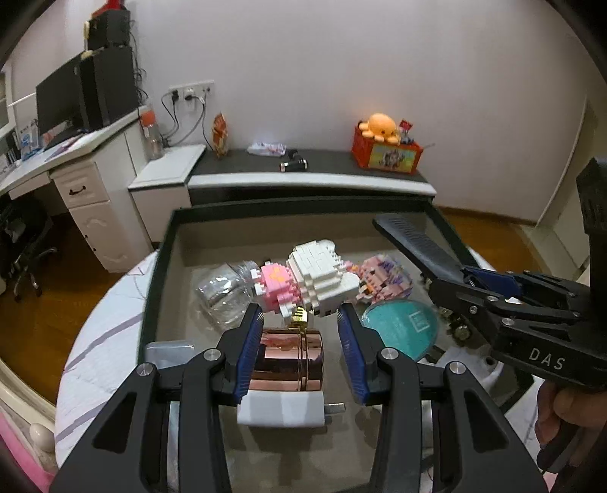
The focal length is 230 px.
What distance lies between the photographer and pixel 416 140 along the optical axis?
1.175 meters

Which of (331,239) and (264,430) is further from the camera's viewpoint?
(331,239)

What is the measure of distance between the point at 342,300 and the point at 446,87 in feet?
4.939

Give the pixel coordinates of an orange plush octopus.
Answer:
[379, 127]

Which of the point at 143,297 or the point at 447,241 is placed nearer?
the point at 143,297

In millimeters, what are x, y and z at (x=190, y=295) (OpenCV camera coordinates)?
(-101, 42, 200)

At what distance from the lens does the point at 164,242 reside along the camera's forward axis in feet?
0.570

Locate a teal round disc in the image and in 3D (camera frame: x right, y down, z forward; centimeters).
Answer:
(398, 330), at (7.3, 5.8, 15.2)

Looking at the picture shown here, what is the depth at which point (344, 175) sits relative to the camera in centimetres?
100.8

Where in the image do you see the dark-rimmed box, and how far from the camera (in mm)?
(159,266), 162 mm

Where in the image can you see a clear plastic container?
(220, 296)

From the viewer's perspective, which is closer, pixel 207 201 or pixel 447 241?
pixel 447 241

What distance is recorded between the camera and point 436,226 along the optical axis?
0.229 meters

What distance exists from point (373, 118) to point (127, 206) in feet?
3.977

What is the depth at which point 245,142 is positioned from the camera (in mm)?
1134

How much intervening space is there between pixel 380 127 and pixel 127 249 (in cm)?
132.4

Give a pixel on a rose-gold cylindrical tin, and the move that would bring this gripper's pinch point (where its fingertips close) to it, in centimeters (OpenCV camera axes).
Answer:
(288, 360), offset (-0.5, 3.0, -0.5)

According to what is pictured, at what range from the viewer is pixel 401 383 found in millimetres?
62

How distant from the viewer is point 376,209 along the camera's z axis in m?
0.232

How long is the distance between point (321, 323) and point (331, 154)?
114.0 centimetres

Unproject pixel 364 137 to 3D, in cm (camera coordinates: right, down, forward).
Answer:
(31.6, -53.5, 98.6)

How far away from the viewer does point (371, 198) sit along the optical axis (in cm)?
22.5

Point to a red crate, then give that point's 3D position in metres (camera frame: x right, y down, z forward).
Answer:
[383, 152], at (0.415, -0.475, 1.008)
